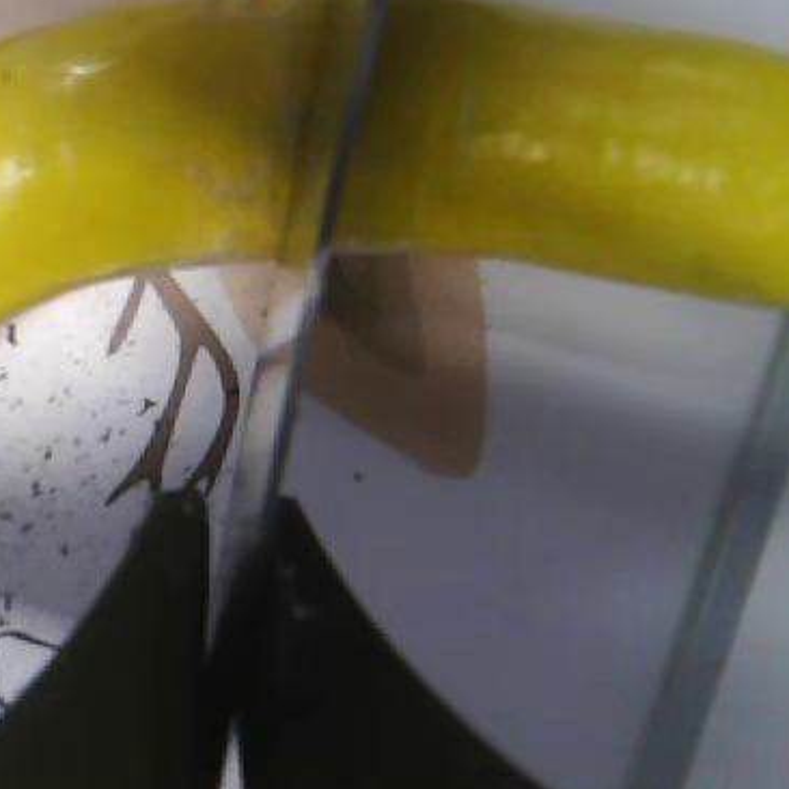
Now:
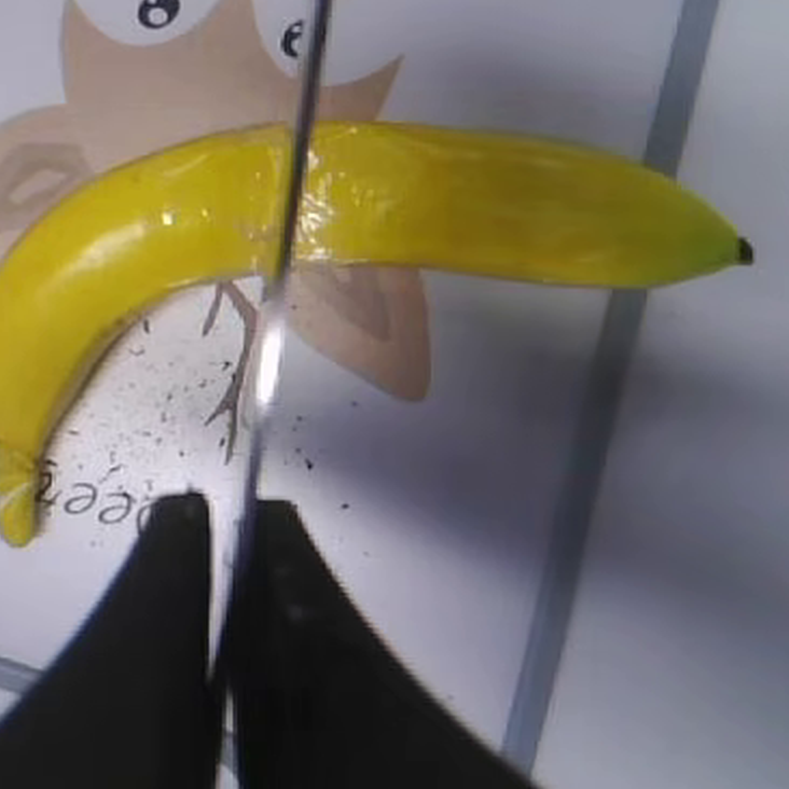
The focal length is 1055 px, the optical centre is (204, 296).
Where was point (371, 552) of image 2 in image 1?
hidden
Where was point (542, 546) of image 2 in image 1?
[639, 708]
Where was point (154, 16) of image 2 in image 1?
out of view
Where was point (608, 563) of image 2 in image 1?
[731, 729]
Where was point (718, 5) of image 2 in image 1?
out of view
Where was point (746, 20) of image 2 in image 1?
out of view
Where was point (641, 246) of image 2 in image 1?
out of view
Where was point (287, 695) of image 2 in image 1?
on the gripper
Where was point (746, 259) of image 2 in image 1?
out of view
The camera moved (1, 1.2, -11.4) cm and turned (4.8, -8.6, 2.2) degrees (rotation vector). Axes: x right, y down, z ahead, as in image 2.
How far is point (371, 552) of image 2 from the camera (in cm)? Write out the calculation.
In image 1: hidden, so can't triangulate
Depth ≈ 26.8 cm
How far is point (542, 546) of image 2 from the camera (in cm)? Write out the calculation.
In image 1: (639, 708)
Lens distortion: small
Without the rotation = (639, 708) rotated by (-4.8, 8.6, -2.2) degrees = (880, 830)
Parallax in x = 880 − 542 = 338 px
Pixels from centre = 880 − 204 = 676 px
Depth = (focal length × move right − pixels from centre × move ahead) / parallax = (1055 × 1 − 676 × (-11.4)) / 338 = (1055 − (-7706.4)) / 338 = 8761.4 / 338 = 25.9 cm
